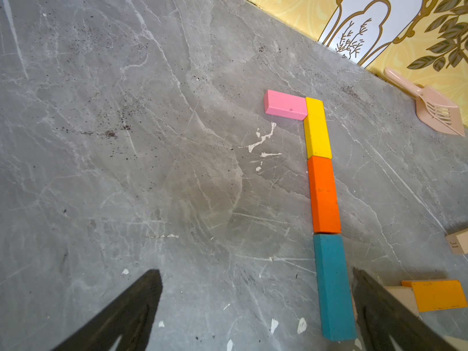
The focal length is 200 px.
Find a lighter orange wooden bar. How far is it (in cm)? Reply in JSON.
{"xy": [435, 294], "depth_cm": 23.5}
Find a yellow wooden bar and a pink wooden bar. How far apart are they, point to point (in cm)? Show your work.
Yellow wooden bar: at (318, 128), depth ≈ 27.6 cm
Pink wooden bar: at (285, 104), depth ≈ 27.1 cm
Gap across the image ≈ 5.6 cm
Depth gap = 27.6 − 27.1 = 0.5 cm
Total distance = √(gap across the image² + depth gap²) = √(5.6² + 0.5²) = 5.6 cm
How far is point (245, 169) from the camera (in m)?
0.23
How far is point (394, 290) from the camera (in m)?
0.22
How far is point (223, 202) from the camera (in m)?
0.21
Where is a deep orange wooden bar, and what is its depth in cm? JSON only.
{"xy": [325, 194], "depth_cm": 23.8}
